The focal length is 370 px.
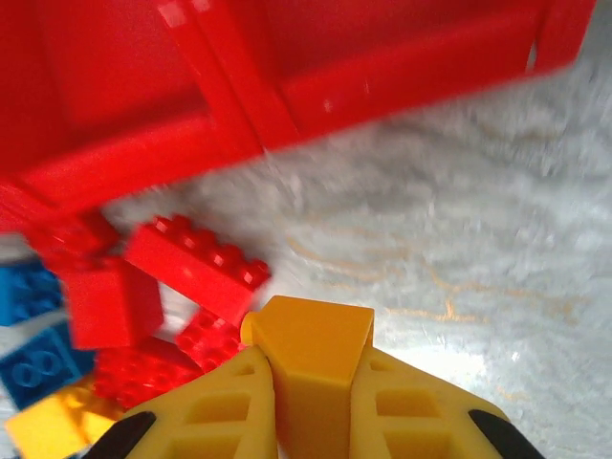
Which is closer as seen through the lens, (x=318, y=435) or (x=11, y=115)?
(x=318, y=435)

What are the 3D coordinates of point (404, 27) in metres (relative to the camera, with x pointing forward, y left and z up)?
(0.168, -0.044, 0.092)

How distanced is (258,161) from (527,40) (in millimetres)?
122

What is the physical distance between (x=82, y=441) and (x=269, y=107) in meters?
0.190

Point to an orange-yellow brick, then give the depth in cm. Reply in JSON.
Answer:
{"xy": [308, 335], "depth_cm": 8.4}

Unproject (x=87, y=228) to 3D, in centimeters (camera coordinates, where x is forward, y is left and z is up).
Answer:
(18.8, 11.2, 0.1)

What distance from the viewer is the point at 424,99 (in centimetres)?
14.4

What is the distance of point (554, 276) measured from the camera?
6.72 inches

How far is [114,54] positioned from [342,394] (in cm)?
20.3

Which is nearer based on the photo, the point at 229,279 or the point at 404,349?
the point at 229,279

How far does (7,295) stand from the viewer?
18.7cm

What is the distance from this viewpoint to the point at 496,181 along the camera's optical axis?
0.171 m

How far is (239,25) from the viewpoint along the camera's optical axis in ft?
0.380

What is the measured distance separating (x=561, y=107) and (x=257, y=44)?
0.135m

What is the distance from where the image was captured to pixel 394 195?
0.180 meters

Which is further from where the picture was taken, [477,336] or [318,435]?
[477,336]

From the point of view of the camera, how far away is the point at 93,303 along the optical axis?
0.179 m

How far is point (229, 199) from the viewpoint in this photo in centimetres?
19.5
